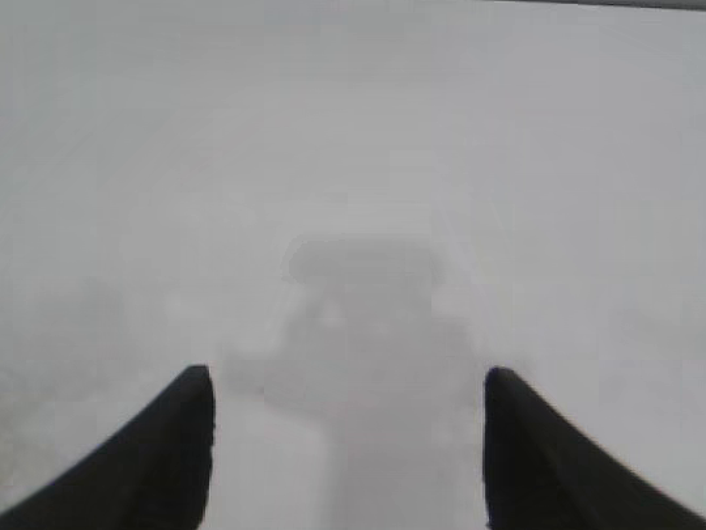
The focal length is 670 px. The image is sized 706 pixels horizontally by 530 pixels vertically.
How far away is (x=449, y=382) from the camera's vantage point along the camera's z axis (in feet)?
1.34

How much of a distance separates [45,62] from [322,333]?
9.91 inches

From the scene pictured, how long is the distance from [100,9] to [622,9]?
1.134 feet

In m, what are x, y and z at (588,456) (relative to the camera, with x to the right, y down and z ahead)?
(0.032, 0.026, 0.092)

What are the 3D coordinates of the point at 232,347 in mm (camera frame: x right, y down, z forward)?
(-74, 50, 411)

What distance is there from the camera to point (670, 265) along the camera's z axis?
0.42 meters

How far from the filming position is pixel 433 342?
0.41 meters

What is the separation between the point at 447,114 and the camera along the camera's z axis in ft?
1.41

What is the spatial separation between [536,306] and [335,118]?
173 mm

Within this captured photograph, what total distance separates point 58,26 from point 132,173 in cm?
11.4

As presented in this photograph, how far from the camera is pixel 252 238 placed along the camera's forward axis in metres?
0.42

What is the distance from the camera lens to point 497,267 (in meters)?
0.42

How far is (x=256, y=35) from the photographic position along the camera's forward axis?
43.9cm

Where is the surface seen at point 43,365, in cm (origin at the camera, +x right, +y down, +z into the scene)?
(-18.7, 6.1, 41.1)

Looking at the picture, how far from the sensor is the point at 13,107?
430 millimetres

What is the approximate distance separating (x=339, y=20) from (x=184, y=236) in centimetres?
17.5

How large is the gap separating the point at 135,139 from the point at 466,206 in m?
0.21

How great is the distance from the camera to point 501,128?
1.401 ft
